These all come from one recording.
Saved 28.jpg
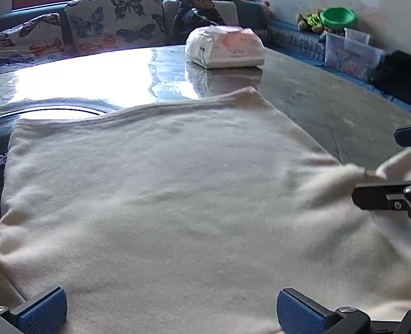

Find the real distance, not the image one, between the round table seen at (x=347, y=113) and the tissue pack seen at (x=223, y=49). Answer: The distance separating the round table seen at (x=347, y=113) and the tissue pack seen at (x=223, y=49) is roughly 223 millimetres.
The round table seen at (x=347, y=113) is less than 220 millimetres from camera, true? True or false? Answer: false
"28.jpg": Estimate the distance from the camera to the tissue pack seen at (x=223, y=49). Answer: The tissue pack seen at (x=223, y=49) has a depth from the camera of 521 millimetres.
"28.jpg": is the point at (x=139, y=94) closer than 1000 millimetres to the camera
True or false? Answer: true
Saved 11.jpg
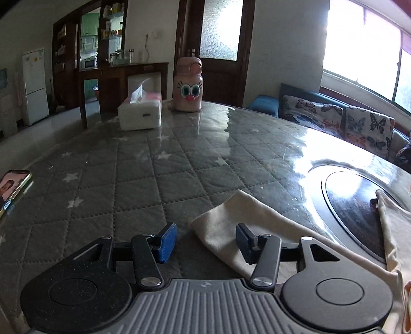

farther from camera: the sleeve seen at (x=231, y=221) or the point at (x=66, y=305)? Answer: In this photo, of the sleeve seen at (x=231, y=221) and the point at (x=66, y=305), the more distant one is the sleeve seen at (x=231, y=221).
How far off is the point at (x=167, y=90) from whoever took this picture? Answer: The distance between the lens and the point at (x=167, y=90) is 2080 millimetres.
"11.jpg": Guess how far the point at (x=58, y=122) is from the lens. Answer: The point at (x=58, y=122) lies at roughly 2282 millimetres from the camera.
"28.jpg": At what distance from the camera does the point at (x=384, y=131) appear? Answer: The camera is separated from the point at (x=384, y=131) by 392 millimetres.
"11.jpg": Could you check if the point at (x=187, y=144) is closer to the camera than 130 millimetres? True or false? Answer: false
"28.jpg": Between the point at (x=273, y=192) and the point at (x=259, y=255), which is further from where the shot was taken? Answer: Given the point at (x=259, y=255) and the point at (x=273, y=192), the farther one from the lens is the point at (x=273, y=192).
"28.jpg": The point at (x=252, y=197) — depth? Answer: The image puts the point at (x=252, y=197) at a depth of 230 millimetres.
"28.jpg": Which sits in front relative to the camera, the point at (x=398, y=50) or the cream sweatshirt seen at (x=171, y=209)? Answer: Of the point at (x=398, y=50) and the cream sweatshirt seen at (x=171, y=209), the lower depth value goes to the cream sweatshirt seen at (x=171, y=209).
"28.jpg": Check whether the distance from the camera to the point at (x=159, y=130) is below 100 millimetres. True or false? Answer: false
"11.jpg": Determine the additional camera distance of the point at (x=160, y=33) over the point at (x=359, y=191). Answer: The point at (x=160, y=33) is more remote from the camera than the point at (x=359, y=191) by 1448 millimetres.
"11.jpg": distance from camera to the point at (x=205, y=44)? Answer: The point at (x=205, y=44) appears at a camera distance of 1915 millimetres.
